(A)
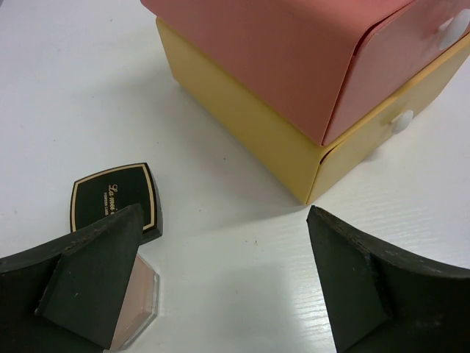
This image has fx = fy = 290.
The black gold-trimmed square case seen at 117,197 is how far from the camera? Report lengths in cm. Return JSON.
{"result_cm": 22.3}

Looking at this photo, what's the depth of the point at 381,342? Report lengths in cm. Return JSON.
{"result_cm": 7.6}

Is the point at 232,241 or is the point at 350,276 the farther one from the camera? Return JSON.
{"result": "point at 232,241"}

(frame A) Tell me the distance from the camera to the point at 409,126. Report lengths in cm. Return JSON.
{"result_cm": 26.5}

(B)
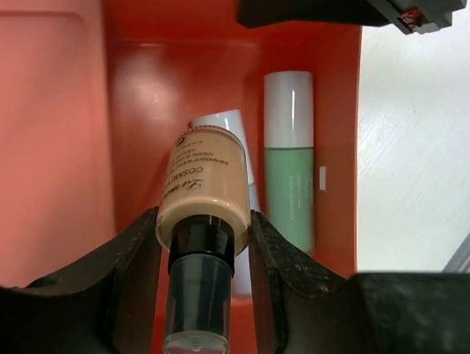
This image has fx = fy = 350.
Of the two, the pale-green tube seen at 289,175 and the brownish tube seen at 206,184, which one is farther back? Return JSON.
{"result": "pale-green tube"}

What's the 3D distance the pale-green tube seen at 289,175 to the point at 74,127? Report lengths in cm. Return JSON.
{"result_cm": 12.3}

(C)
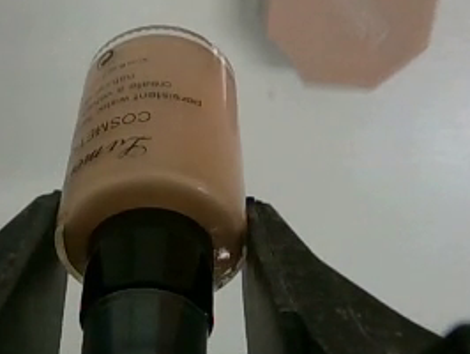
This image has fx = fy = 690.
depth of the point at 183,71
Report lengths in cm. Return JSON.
{"result_cm": 15.4}

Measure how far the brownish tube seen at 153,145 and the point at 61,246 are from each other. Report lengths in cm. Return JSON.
{"result_cm": 2.5}

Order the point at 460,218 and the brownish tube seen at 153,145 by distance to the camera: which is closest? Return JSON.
{"result": "brownish tube seen at 153,145"}

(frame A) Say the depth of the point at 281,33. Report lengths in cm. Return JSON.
{"result_cm": 13.6}

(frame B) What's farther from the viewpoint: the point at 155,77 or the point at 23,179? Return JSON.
{"result": "point at 155,77"}

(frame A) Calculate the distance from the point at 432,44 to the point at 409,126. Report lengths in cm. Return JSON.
{"result_cm": 11.5}

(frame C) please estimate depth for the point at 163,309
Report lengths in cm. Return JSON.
{"result_cm": 11.0}

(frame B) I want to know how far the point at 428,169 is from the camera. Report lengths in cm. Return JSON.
{"result_cm": 32.8}

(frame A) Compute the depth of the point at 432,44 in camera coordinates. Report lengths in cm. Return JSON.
{"result_cm": 16.4}

